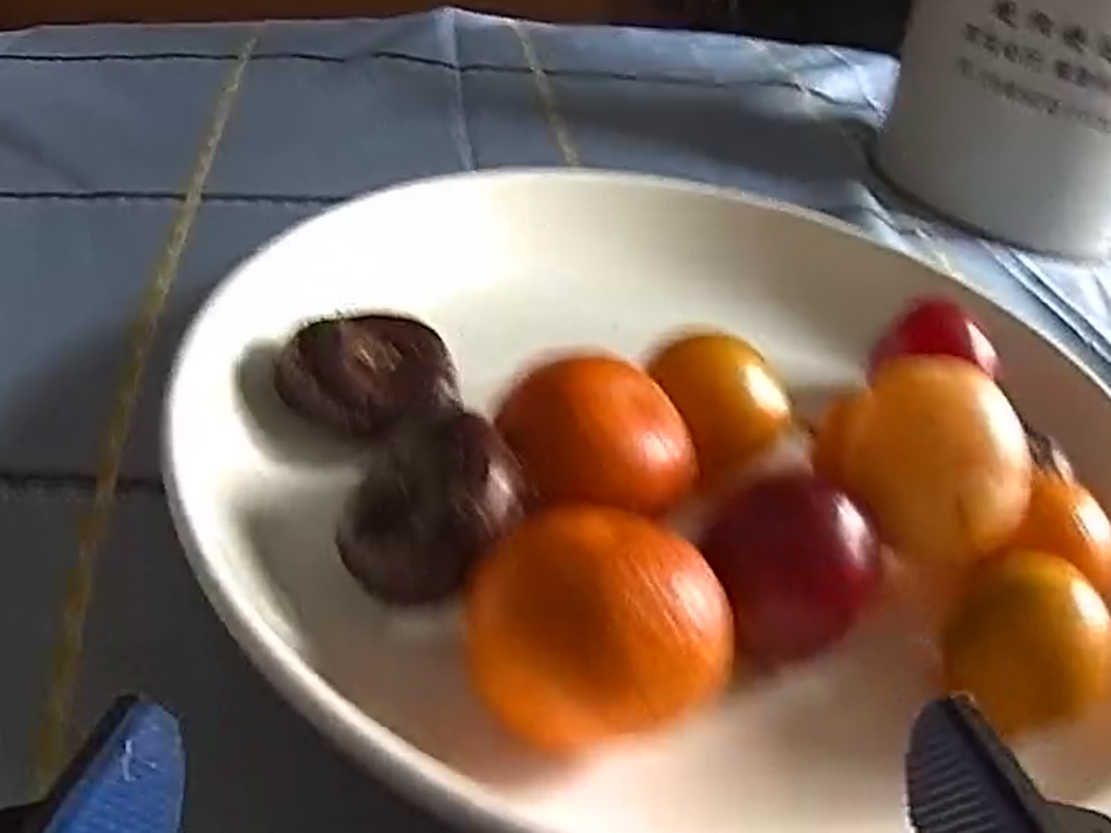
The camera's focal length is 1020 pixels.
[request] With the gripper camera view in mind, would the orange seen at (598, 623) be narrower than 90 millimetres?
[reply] Yes.
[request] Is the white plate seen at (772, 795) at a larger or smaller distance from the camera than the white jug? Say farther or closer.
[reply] Closer.
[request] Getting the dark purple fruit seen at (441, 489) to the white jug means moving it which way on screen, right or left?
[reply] Right.
